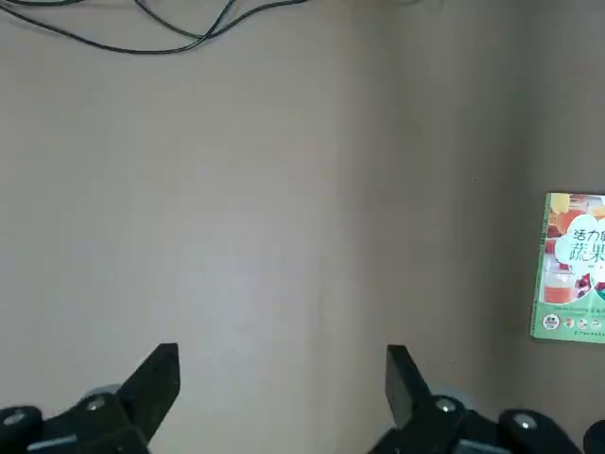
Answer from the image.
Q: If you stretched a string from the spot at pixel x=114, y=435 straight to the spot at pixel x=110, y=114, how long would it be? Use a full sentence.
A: Going straight from the spot at pixel x=114, y=435 to the spot at pixel x=110, y=114 covers 62.2 centimeters.
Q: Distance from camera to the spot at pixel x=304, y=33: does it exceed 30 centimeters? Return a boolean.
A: True
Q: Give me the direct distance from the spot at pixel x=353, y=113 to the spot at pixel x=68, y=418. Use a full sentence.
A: The 3D distance between the spot at pixel x=353, y=113 and the spot at pixel x=68, y=418 comes to 56.1 centimeters.
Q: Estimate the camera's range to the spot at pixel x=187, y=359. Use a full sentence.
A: The distance from the camera to the spot at pixel x=187, y=359 is 62.1 centimeters.
